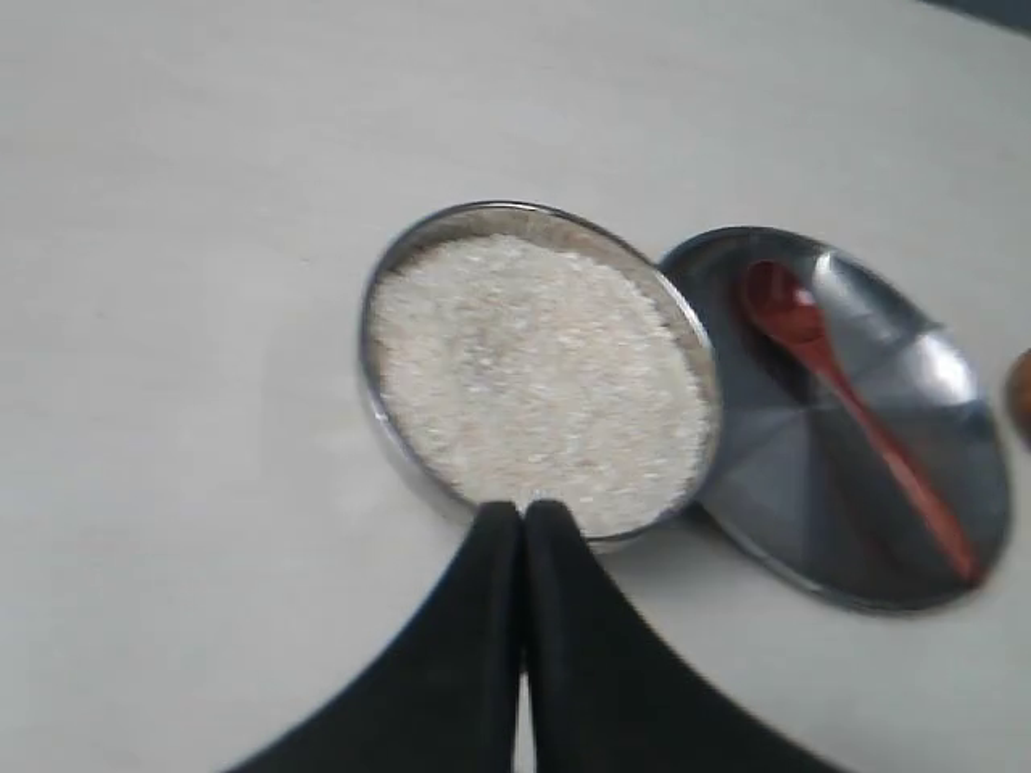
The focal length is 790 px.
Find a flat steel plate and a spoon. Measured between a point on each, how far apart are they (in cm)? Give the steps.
Flat steel plate: pixel (927, 363), depth ≈ 42.1 cm
Spoon: pixel (870, 432), depth ≈ 39.2 cm
Offset across the image ≈ 5.4 cm
Depth offset = 42.1 - 39.2 = 2.9 cm
Total distance = √(offset across the image² + depth offset²) = √(5.4² + 2.9²) = 6.1 cm
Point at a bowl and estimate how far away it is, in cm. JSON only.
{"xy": [368, 345], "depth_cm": 26.2}
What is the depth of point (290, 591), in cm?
27.5
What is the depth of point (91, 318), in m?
0.301
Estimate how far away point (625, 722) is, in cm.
6.4
